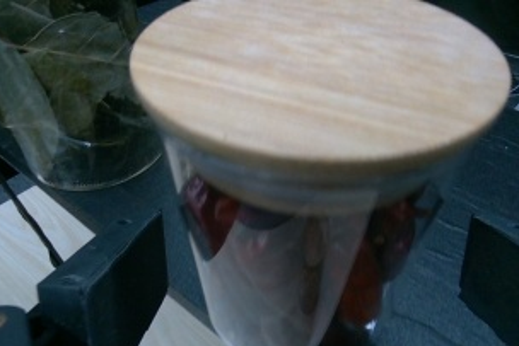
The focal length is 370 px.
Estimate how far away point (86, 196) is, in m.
0.16
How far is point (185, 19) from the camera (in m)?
0.08
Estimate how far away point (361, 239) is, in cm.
7.4
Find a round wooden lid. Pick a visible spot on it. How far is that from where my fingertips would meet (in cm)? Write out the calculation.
Where the fingertips would meet: at (308, 225), depth ≈ 11.2 cm
Round wooden lid: at (332, 91), depth ≈ 5.7 cm
Ahead = object depth - fingertip depth = 5.7 - 11.2 = -5.5 cm
Right of the fingertips ≈ -0.1 cm
Down from the fingertips ≈ -2.4 cm
Total distance = √(ahead² + right² + down²) = √((-5.5)² + (-0.1)² + (-2.4)²) = 6.0 cm
